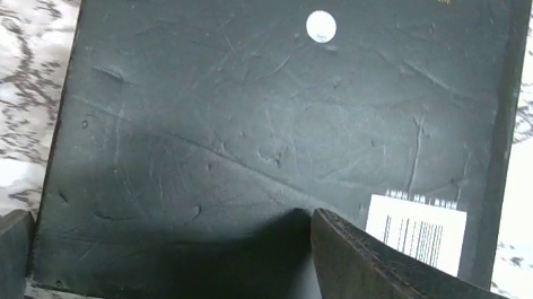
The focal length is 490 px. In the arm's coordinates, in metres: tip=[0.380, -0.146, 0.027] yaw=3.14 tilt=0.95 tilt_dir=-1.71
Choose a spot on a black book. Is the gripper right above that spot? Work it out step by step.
Black book: pixel (291, 85)
Going straight down, the gripper lands at: (171, 220)
Gap right in the picture ≈ 0.036 m
Gap up in the picture ≈ 0.041 m
Picture right, in the arm's axes = (cos(yaw), sin(yaw)) = (cos(3.14), sin(3.14)) = (-1.000, 0.002)
Picture up, in the arm's axes = (-sin(yaw), cos(yaw)) = (-0.002, -1.000)
Move = gap right × picture right + gap up × picture up = 0.036 × (-1.000, 0.002) + 0.041 × (-0.002, -1.000) = (-0.036, -0.041) m
Goal = tip + move = (0.380, -0.146) + (-0.036, -0.041) = (0.344, -0.187) m
Length of the move = √((-0.036)² + (-0.041)²) = 0.055 m
Lined up (within 0.02 m)? 0.055 ≥ 0.02, so no
